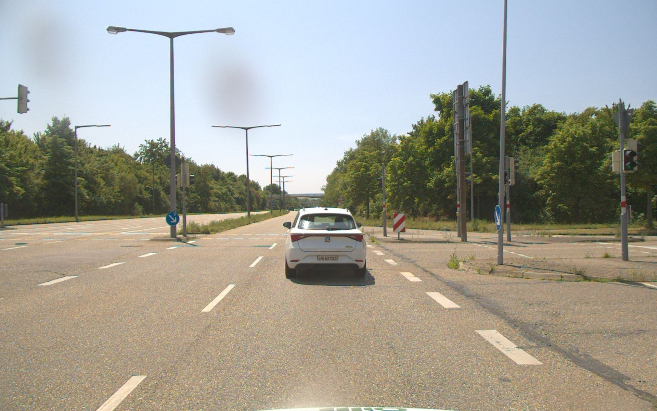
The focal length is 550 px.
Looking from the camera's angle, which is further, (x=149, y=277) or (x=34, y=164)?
(x=34, y=164)

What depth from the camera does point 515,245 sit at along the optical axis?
2130 centimetres

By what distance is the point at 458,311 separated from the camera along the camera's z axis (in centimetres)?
786

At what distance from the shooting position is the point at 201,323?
714 centimetres

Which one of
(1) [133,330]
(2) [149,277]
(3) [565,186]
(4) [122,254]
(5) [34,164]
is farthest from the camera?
(5) [34,164]

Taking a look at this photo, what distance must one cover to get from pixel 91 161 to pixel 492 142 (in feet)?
175

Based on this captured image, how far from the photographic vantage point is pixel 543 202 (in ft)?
150

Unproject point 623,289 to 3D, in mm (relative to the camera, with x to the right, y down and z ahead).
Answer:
(5154, 1486, 9819)

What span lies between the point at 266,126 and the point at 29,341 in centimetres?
4942

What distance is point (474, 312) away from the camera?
784cm

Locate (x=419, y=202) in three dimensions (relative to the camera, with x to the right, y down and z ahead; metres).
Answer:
(7.53, 0.03, 48.65)

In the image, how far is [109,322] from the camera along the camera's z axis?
7.20 metres

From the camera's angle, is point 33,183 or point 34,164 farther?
point 34,164

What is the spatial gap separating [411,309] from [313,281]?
327 centimetres

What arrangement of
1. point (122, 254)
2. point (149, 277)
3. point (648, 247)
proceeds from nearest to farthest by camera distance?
1. point (149, 277)
2. point (122, 254)
3. point (648, 247)

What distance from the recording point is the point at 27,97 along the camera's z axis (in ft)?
80.5

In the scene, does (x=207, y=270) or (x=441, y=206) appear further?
(x=441, y=206)

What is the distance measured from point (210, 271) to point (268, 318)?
5567mm

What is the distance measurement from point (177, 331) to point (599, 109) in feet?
168

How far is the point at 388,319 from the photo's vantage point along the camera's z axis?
7.47 meters

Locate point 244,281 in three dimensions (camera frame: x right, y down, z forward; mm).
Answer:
(-1815, 1536, 11217)

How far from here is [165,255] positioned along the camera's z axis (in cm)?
1685

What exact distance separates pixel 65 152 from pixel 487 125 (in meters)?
42.8
